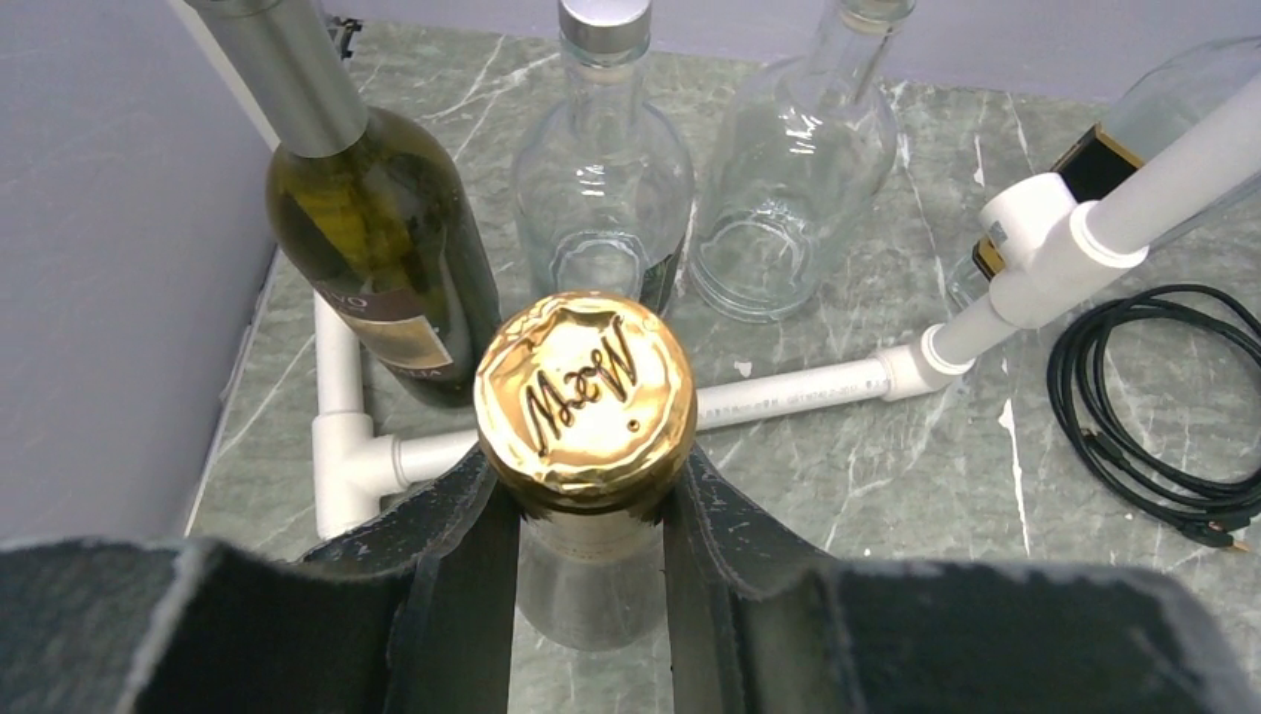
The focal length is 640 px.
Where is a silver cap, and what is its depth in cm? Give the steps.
Position in the image: (597, 30)
Edge pixels: (561, 27), (649, 27)
Apparent size = 649 - 561 = 88 px
Real size ≈ 3.1 cm
Depth = focal length * real size / apparent size = 640 * 3.1 / 88 = 22.5 cm
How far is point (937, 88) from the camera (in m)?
0.525
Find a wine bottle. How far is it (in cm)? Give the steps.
Position in the image: (373, 226)
Edge pixels: (270, 223), (449, 156)
Apparent size = sqrt((449 - 270)^2 + (223 - 156)^2) = 191 px
Real size ≈ 6.9 cm
Depth = focal length * real size / apparent size = 640 * 6.9 / 191 = 23.1 cm
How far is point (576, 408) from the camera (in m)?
0.109
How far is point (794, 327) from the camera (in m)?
0.440
